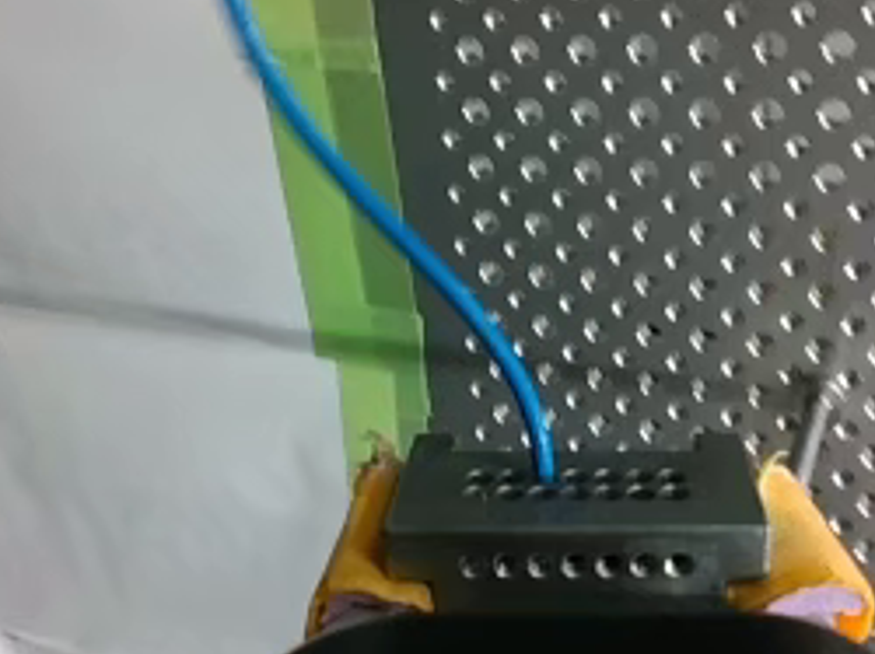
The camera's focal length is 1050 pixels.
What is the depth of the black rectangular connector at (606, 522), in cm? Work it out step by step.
Actual size ≈ 4.0 cm
Endpoints: (386, 522), (764, 522)
Size in the image = 764 − 386 = 378 px
Depth = focal length × actual size / size in the image = 1050 × 4.0 / 378 = 11.1 cm
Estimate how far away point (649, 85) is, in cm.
33.8
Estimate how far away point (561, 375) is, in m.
0.40
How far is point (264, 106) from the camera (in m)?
0.39
